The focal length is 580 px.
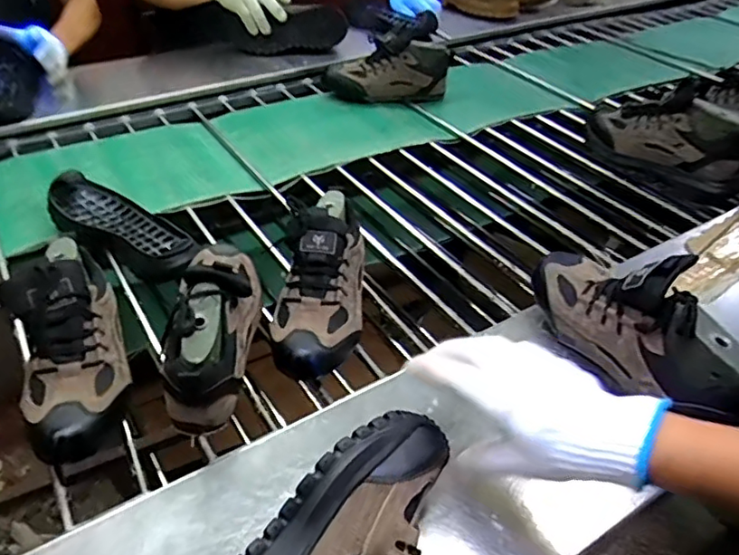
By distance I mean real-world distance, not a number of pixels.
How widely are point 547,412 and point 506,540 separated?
0.413 ft

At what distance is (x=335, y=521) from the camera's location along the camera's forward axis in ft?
1.326

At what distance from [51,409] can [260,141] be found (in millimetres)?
670

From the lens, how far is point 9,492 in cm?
74.2

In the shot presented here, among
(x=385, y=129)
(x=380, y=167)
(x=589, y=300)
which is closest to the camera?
(x=589, y=300)

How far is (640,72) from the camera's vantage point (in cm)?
155.9

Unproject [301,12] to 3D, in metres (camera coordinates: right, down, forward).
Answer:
(-0.151, -0.583, 1.272)

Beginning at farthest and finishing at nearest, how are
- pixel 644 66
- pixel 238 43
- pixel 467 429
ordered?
1. pixel 644 66
2. pixel 238 43
3. pixel 467 429

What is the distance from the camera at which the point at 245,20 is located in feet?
4.129

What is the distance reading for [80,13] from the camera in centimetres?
130.1

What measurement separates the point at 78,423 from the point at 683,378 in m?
0.553

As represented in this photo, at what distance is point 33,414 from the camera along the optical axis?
51.7 centimetres

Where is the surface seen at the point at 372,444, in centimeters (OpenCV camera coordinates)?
(0.1, 12.2, 42.9)

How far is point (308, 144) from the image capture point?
106.1cm

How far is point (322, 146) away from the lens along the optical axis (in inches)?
41.44

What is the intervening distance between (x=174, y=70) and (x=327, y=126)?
0.475m

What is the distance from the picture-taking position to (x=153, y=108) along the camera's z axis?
1.126 meters

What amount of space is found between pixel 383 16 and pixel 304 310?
1.063m

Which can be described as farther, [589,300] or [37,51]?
[37,51]

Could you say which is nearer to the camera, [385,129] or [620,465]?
[620,465]

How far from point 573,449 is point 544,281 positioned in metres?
0.273

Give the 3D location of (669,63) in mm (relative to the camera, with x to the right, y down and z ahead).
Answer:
(784, -562, 1612)

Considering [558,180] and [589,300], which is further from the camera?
[558,180]
